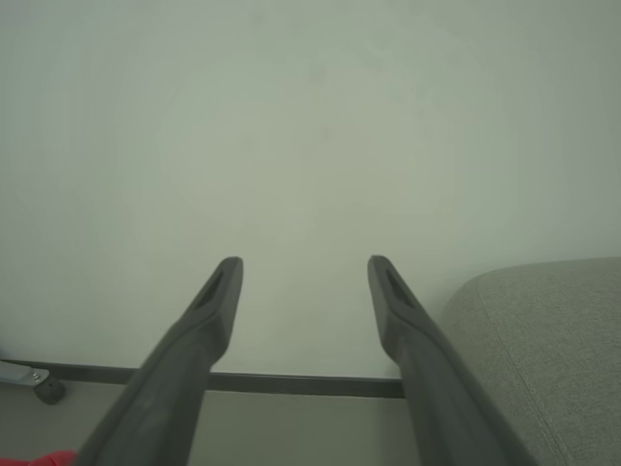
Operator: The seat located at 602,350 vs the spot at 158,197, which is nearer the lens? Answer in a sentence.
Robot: The seat located at 602,350 is closer.
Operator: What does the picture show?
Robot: A gripper's two dark fingers point toward a pale wall with a dark baseboard, with a rounded grey upholstered piece on the right, and a caster wheel and something red at the lower left.
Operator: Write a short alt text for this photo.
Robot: Two dark gripper fingers in front of a plain pale wall.
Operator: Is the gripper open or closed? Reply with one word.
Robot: Open
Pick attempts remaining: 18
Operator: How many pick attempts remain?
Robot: 18 pick attempts
